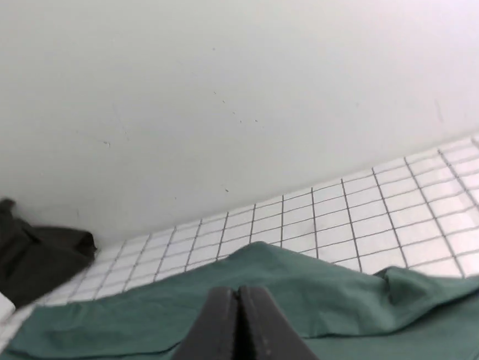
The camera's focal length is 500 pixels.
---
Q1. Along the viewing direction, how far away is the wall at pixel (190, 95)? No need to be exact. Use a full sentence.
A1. Seen from the camera, the wall at pixel (190, 95) lies at a depth of 76cm.

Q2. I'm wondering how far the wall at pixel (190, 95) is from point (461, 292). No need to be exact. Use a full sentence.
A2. The straight-line distance between point (461, 292) and the wall at pixel (190, 95) is 47cm.

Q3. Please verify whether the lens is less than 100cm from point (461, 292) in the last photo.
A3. Yes.

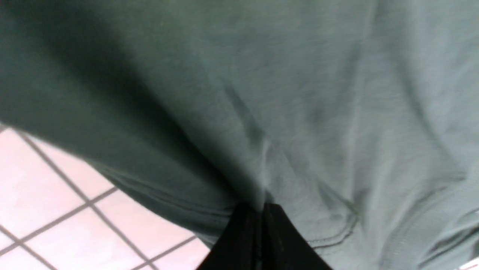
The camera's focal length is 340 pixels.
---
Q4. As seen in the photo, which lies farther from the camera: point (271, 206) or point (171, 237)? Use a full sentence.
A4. Between point (271, 206) and point (171, 237), the more distant from the lens is point (171, 237).

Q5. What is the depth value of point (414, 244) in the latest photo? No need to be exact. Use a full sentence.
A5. Looking through the camera, point (414, 244) in the latest photo is about 23cm away.

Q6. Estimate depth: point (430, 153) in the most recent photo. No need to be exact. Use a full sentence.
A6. Relative to the camera, point (430, 153) in the most recent photo sits at a depth of 19cm.

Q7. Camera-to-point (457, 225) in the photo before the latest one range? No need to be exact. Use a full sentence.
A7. Point (457, 225) in the photo before the latest one lies at roughly 60cm from the camera.

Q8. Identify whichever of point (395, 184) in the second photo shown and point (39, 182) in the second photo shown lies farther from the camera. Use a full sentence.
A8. Of the two, point (395, 184) in the second photo shown and point (39, 182) in the second photo shown, the farther is point (395, 184) in the second photo shown.

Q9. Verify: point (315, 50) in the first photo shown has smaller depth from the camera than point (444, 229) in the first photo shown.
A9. No.

